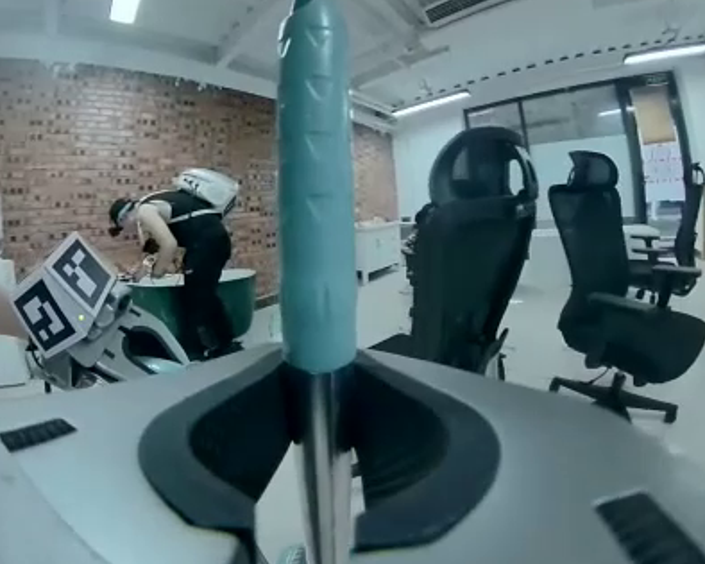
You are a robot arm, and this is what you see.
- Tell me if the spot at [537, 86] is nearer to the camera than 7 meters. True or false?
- true
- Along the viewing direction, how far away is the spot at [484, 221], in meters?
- 0.477 meters
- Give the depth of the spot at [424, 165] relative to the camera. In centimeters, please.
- 436.6 centimeters
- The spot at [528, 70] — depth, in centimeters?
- 284.7 centimeters
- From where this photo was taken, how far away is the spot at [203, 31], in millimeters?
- 1603 millimeters
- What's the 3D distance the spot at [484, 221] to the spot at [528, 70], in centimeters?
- 442.6 centimeters
